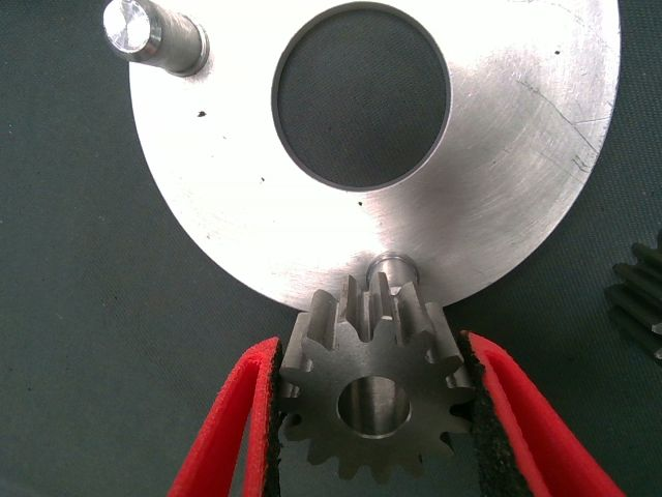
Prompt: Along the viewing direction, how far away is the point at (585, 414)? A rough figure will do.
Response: 6 inches.

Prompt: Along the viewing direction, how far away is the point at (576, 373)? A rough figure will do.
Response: 5 inches.

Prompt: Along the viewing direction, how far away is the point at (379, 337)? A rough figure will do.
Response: 3 inches.

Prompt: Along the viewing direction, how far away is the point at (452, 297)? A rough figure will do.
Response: 5 inches.

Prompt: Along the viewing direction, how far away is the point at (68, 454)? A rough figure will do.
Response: 7 inches.

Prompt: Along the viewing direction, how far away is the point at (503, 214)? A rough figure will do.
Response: 5 inches.

